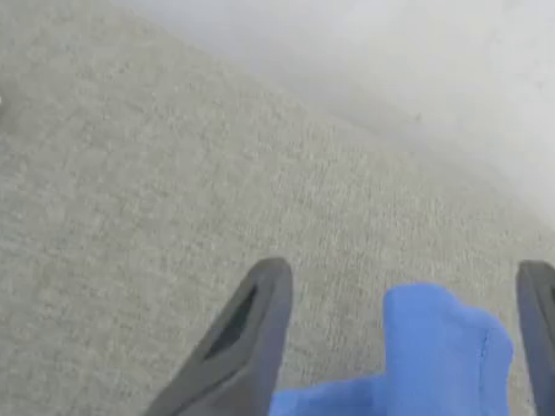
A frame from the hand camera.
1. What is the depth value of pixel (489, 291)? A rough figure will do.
10 in
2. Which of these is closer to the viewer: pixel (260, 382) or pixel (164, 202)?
Pixel (260, 382)
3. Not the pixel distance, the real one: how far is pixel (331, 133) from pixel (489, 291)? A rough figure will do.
4 in
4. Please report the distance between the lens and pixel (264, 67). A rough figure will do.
16 in
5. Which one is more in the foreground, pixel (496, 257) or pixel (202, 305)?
Pixel (202, 305)
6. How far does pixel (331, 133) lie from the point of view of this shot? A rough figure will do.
11 in
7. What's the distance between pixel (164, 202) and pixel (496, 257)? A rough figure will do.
6 in
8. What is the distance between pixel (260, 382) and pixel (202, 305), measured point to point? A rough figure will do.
4 in
